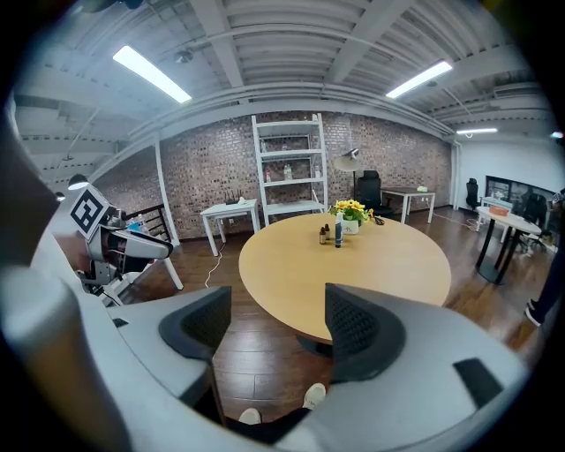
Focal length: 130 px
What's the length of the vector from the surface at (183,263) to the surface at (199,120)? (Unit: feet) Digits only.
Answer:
9.0
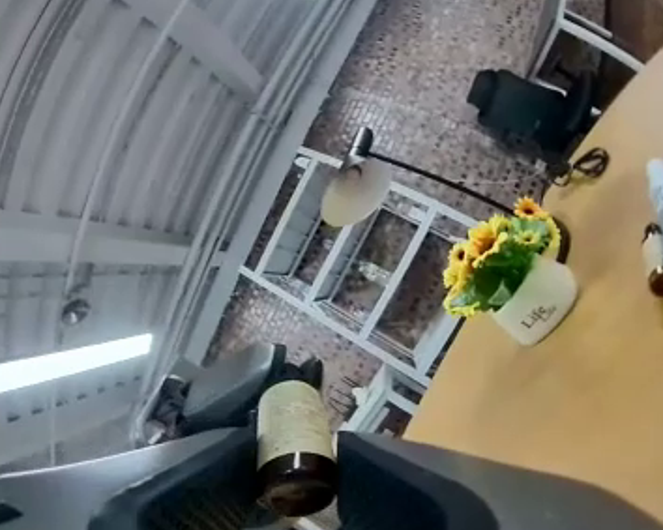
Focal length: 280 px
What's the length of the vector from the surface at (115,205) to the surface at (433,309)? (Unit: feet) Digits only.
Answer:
8.8
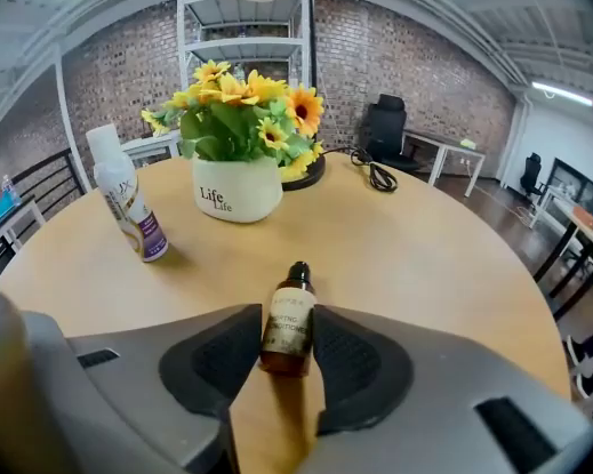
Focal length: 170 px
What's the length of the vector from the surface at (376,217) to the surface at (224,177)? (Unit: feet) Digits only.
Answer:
0.7
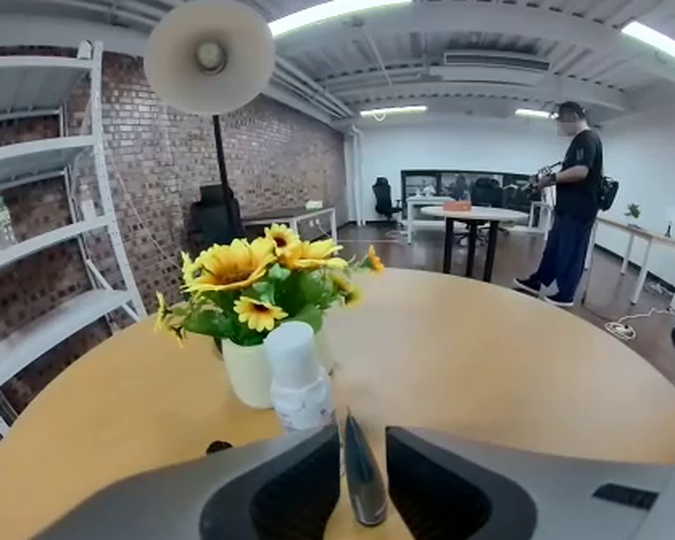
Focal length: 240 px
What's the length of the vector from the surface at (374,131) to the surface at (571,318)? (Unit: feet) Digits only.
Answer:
19.2
